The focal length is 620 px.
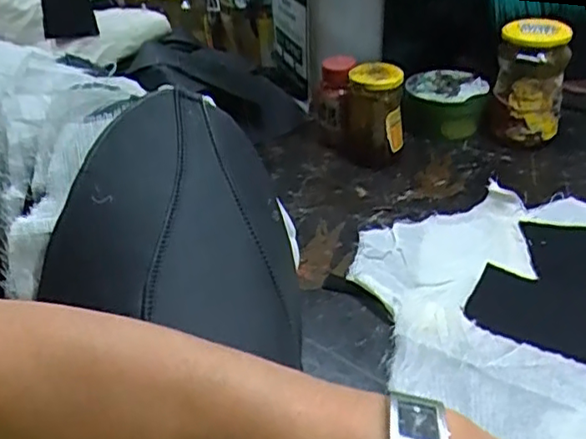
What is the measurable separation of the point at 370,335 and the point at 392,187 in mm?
214

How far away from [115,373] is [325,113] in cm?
49.6

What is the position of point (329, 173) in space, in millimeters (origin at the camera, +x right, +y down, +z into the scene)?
(40, -51, 691)

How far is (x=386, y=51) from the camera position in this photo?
753 mm

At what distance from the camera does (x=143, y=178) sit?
0.343 metres

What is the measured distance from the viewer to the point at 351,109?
25.85 inches

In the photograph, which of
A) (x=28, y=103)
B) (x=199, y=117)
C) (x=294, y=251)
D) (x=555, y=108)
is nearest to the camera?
(x=199, y=117)

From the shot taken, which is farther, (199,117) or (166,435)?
(199,117)

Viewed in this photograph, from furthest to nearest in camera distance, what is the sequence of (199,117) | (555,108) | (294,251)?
(555,108)
(294,251)
(199,117)

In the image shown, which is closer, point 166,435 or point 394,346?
point 166,435

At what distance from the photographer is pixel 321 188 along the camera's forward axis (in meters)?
0.673

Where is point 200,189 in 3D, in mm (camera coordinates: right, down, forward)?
(-53, -17, 356)

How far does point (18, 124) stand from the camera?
0.450 metres

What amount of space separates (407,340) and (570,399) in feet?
0.361

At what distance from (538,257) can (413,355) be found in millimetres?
165

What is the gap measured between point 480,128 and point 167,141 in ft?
1.531

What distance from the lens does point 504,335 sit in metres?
0.449

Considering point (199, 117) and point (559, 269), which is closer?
point (199, 117)

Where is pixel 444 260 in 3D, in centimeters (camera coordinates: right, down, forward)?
(13.0, 3.5, 53.5)

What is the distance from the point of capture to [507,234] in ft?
1.817

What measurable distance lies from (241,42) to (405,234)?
36.3cm

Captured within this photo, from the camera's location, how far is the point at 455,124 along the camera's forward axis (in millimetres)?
707

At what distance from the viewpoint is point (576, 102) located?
73.7 centimetres
